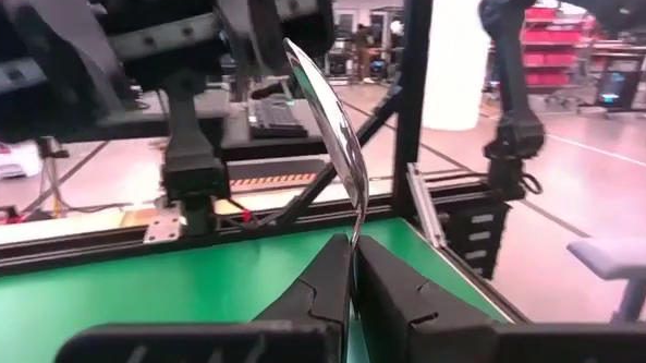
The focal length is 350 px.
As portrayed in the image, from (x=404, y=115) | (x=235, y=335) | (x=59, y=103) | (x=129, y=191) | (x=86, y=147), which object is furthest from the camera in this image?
(x=86, y=147)

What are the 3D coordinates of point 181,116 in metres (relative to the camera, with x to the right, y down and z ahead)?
(-0.209, -0.096, 0.519)

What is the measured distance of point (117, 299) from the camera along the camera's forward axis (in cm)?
44.7

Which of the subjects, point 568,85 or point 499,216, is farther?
point 568,85

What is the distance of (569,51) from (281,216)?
218.05 inches

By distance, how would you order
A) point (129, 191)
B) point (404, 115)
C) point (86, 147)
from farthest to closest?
point (86, 147), point (129, 191), point (404, 115)

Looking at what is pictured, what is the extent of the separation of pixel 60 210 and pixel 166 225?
2.013 feet

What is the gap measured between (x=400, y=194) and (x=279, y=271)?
26.7 centimetres

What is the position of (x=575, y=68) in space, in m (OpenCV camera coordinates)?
(3.368, -1.509, 4.707)

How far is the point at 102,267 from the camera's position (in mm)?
508

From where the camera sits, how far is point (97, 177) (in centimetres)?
314.0

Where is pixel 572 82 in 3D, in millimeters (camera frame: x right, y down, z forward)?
(3380, -1342, 4782)

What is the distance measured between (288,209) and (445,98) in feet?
12.947

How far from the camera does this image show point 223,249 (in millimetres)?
554

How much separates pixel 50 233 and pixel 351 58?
4853mm

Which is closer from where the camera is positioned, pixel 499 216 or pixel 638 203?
pixel 499 216

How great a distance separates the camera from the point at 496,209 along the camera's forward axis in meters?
0.701

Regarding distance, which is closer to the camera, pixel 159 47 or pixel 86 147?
pixel 159 47

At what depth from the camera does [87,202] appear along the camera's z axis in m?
2.678

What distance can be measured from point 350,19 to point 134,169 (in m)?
3.423

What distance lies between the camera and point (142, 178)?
10.251ft

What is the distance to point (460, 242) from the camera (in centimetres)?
71.2

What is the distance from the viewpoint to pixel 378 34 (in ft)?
15.943
